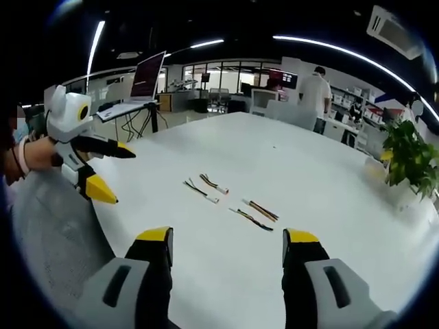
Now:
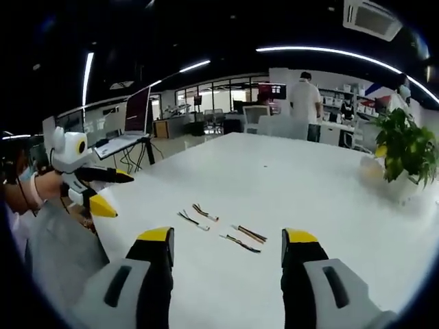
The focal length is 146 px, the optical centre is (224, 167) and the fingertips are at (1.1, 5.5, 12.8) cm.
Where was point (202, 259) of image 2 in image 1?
[210, 233]
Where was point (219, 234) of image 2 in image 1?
[229, 207]
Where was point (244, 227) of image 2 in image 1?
[256, 203]
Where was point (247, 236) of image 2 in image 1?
[258, 213]
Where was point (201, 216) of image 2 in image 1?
[209, 187]
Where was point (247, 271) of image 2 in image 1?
[259, 249]
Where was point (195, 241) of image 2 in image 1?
[202, 212]
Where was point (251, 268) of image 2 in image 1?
[261, 245]
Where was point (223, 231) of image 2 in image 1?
[234, 205]
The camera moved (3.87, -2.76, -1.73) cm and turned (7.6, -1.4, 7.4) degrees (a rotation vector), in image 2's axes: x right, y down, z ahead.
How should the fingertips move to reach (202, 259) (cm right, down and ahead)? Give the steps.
Match in image 1: (210, 233)
Lens distortion: too large to triangulate
Estimated depth ≈ 22.7 cm
Right of the camera ≈ -4.1 cm
Down from the camera ≈ 16.9 cm
Offset = (right, down, depth) − fingertips = (-4.1, 16.9, 22.7) − (1.1, 5.5, 12.8) = (-5.2, 11.4, 9.9) cm
Between the fingers? no
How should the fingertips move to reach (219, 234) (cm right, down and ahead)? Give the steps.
Match in image 1: (229, 207)
Lens distortion: small
With the camera's turn undone = (229, 207) rotated by (-7.6, 1.4, -7.4) degrees = (240, 227)
Parallax in x = 240 − 219 = 21 px
Pixels from centre = 240 − 224 = 16 px
Depth = (focal length × move right − pixels from centre × move ahead) ÷ parallax = (146 × 3.87 − 16 × (-1.73)) ÷ 21 = (565.02 − (-27.68)) ÷ 21 = 592.7 ÷ 21 = 28.2 cm
Right of the camera ≈ -0.9 cm
Down from the camera ≈ 13.9 cm
Offset = (right, down, depth) − fingertips = (-0.9, 13.9, 28.2) − (1.1, 5.5, 12.8) = (-2.0, 8.4, 15.4) cm
Between the fingers? no
